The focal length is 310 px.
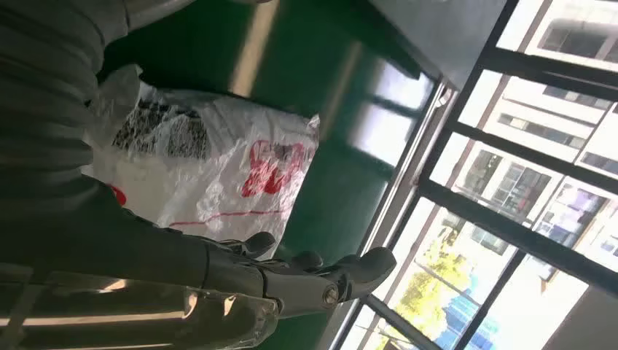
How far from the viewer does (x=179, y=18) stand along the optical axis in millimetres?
250

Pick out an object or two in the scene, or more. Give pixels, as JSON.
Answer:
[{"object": "package", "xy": [218, 164]}]

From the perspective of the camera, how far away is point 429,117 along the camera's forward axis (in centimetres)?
75.6
